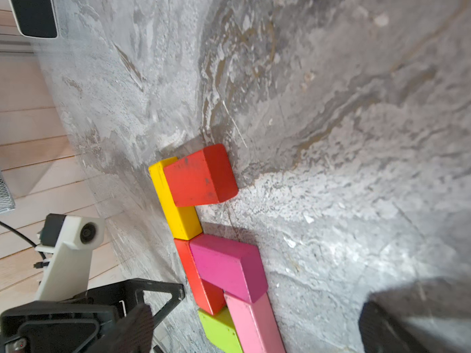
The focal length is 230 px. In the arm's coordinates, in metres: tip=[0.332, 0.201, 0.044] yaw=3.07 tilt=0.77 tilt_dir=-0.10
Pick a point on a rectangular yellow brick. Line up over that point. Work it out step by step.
Rectangular yellow brick: at (186, 229)
Spot straight below the gripper: (305, 273)
Error right in the image ≈ -0.098 m
Error up in the image ≈ -0.017 m (measured parallel to the ground, though from here the point appears above the landing spot)
Image right, in the arm's axes = (cos(yaw), sin(yaw)) = (cos(3.07), sin(3.07)) = (-0.997, 0.072)
Image up, in the arm's axes = (-sin(yaw), cos(yaw)) = (-0.072, -0.997)
Move = error right × image right + error up × image up = -0.098 × (-0.997, 0.072) + (-0.017) × (-0.072, -0.997) = (0.099, 0.010) m
New position = tip + move = (0.332, 0.201) + (0.099, 0.010) = (0.431, 0.211) m
Distance to move = √(0.099² + 0.010²) = 0.100 m
Lined up to begin with (within 0.02 m)? 0.100 ≥ 0.02, so no
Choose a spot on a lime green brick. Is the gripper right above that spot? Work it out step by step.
Lime green brick: at (217, 325)
Spot straight below the gripper: (305, 273)
Error right in the image ≈ -0.065 m
Error up in the image ≈ -0.089 m
Image right, in the arm's axes = (cos(yaw), sin(yaw)) = (cos(3.07), sin(3.07)) = (-0.997, 0.072)
Image up, in the arm's axes = (-sin(yaw), cos(yaw)) = (-0.072, -0.997)
Move = error right × image right + error up × image up = -0.065 × (-0.997, 0.072) + (-0.089) × (-0.072, -0.997) = (0.071, 0.084) m
New position = tip + move = (0.332, 0.201) + (0.071, 0.084) = (0.403, 0.285) m
Distance to move = √(0.071² + 0.084²) = 0.110 m
Lined up (within 0.02 m)? 0.110 ≥ 0.02, so no
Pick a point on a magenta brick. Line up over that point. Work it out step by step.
Magenta brick: at (227, 260)
Spot straight below the gripper: (305, 273)
Error right in the image ≈ -0.043 m
Error up in the image ≈ -0.010 m (measured parallel to the ground, though from here the point appears above the landing spot)
Image right, in the arm's axes = (cos(yaw), sin(yaw)) = (cos(3.07), sin(3.07)) = (-0.997, 0.072)
Image up, in the arm's axes = (-sin(yaw), cos(yaw)) = (-0.072, -0.997)
Move = error right × image right + error up × image up = -0.043 × (-0.997, 0.072) + (-0.010) × (-0.072, -0.997) = (0.044, 0.007) m
New position = tip + move = (0.332, 0.201) + (0.044, 0.007) = (0.376, 0.208) m
Distance to move = √(0.044² + 0.007²) = 0.045 m
Lined up to begin with (within 0.02 m)? 0.045 ≥ 0.02, so no
